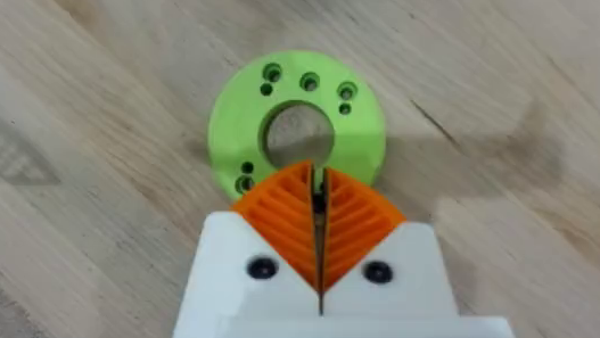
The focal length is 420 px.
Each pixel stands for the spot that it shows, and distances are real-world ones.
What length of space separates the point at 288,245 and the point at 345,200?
0.034 metres

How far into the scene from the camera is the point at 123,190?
9.14 inches

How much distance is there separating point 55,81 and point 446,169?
22.3 cm

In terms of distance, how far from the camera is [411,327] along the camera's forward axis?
0.104m

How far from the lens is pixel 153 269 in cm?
23.0

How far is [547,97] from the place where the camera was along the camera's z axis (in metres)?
0.224

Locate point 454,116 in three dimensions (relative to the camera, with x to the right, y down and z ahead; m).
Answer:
(0.085, -0.029, 0.225)

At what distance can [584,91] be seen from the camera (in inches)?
8.77

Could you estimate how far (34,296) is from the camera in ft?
0.761

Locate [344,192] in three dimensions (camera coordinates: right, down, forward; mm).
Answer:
(19, 10, 175)

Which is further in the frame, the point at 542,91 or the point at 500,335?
the point at 542,91

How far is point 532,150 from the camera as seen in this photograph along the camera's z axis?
22.3 cm

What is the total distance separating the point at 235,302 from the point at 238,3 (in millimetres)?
172

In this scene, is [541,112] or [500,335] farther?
[541,112]

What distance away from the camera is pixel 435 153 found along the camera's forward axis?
225 mm

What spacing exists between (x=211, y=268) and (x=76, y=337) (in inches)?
5.65

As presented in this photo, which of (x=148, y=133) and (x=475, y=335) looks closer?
(x=475, y=335)

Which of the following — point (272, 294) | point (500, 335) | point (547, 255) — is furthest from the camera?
point (547, 255)

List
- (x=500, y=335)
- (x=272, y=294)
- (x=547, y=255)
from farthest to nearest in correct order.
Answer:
(x=547, y=255)
(x=272, y=294)
(x=500, y=335)

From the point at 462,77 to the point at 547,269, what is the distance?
0.112 m

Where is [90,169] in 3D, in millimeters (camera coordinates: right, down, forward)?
(-116, 0, 234)

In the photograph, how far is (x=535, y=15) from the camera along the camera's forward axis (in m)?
0.226

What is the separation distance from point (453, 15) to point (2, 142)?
0.856 ft
